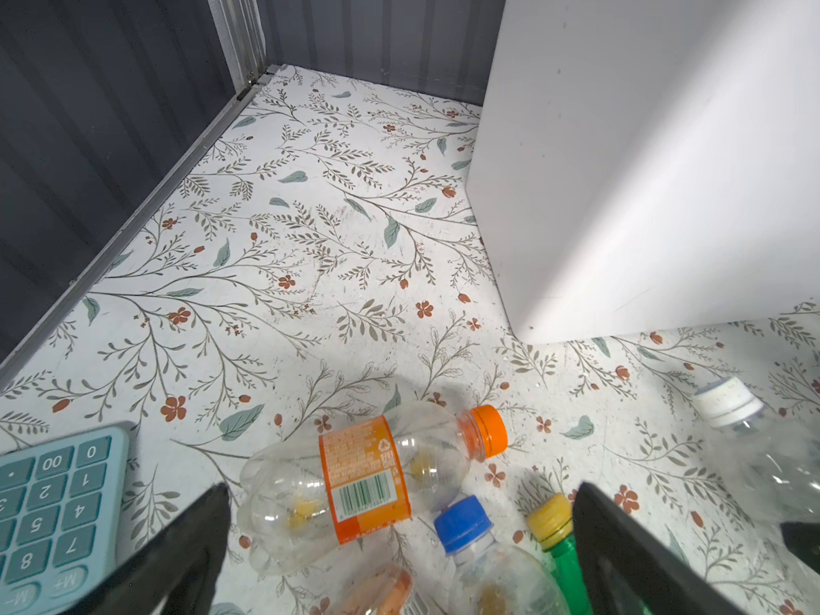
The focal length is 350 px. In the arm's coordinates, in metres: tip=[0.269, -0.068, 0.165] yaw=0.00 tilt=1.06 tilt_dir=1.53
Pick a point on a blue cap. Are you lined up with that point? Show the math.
Blue cap: at (464, 524)
Spot straight below the gripper: (382, 532)
Offset right in the image ≈ 0.045 m
Offset up in the image ≈ 0.003 m
Image right, in the arm's axes = (cos(yaw), sin(yaw)) = (cos(0.00), sin(0.00)) = (1.000, 0.000)
Image up, in the arm's axes = (-sin(yaw), cos(yaw)) = (0.000, 1.000)
Move = offset right × image right + offset up × image up = 0.045 × (1.000, 0.000) + 0.003 × (0.000, 1.000) = (0.045, 0.003) m
Goal = tip + move = (0.269, -0.068) + (0.045, 0.003) = (0.314, -0.065) m
Distance to move = √(0.045² + 0.003²) = 0.045 m
Lined up (within 0.02 m)? 0.045 ≥ 0.02, so no
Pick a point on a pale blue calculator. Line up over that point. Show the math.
Pale blue calculator: at (14, 516)
Spot straight below the gripper: (382, 532)
Offset right in the image ≈ -0.214 m
Offset up in the image ≈ 0.010 m
Image right, in the arm's axes = (cos(yaw), sin(yaw)) = (cos(0.00), sin(0.00)) = (1.000, 0.000)
Image up, in the arm's axes = (-sin(yaw), cos(yaw)) = (0.000, 1.000)
Move = offset right × image right + offset up × image up = -0.214 × (1.000, 0.000) + 0.010 × (0.000, 1.000) = (-0.214, 0.010) m
Goal = tip + move = (0.269, -0.068) + (-0.214, 0.010) = (0.055, -0.058) m
Distance to move = √((-0.214)² + 0.010²) = 0.214 m
Lined up to begin with (within 0.02 m)? 0.214 ≥ 0.02, so no
